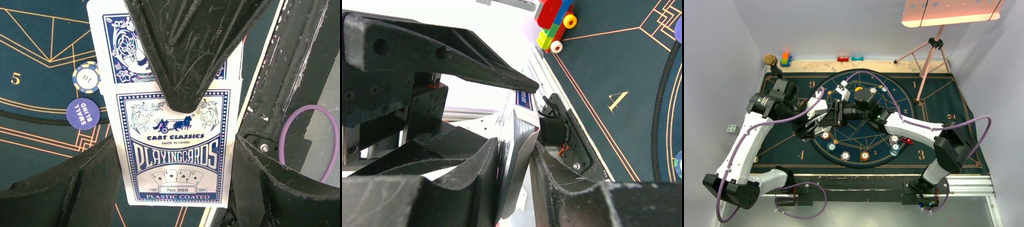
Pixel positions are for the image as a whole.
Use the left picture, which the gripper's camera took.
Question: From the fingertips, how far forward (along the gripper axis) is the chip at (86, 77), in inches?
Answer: 6.2 in.

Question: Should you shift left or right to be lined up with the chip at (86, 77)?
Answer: Left.

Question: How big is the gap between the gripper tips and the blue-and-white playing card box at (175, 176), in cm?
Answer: 2.4 cm.

